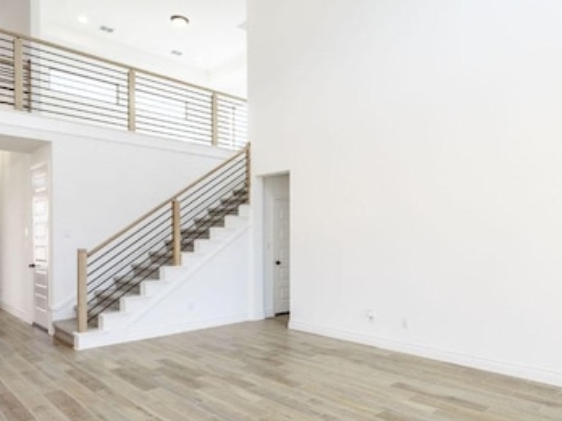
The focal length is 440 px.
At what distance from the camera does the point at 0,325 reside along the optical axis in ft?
23.3

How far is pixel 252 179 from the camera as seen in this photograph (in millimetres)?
6949

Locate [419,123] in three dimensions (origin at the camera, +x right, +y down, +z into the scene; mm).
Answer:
(1498, -932, 4672)

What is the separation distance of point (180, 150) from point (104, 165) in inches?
48.2

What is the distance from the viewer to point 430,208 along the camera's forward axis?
14.8 ft

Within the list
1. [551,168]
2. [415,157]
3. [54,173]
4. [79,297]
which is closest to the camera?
[551,168]

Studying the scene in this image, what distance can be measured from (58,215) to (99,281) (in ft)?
3.43

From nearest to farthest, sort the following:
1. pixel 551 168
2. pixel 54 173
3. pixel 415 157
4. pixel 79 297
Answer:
pixel 551 168, pixel 415 157, pixel 79 297, pixel 54 173

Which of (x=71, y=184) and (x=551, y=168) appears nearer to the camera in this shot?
(x=551, y=168)

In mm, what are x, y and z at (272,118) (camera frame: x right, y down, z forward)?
(-84, -1310, 6589)

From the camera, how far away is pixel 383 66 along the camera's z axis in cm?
508

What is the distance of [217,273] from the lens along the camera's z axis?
655 cm

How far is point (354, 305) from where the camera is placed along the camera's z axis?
5.32 metres

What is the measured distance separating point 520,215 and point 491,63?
1483mm

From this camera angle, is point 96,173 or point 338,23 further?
point 96,173

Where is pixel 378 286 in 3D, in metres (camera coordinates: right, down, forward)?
(1.15, 0.89, 5.03)

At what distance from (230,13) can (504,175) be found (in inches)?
272

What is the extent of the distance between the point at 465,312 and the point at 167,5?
7707 mm

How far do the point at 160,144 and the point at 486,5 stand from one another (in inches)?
205

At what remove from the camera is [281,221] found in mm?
7203

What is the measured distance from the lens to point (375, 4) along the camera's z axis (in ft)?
17.1

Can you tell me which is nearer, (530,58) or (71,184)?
(530,58)

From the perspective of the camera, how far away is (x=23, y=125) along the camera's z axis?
251 inches
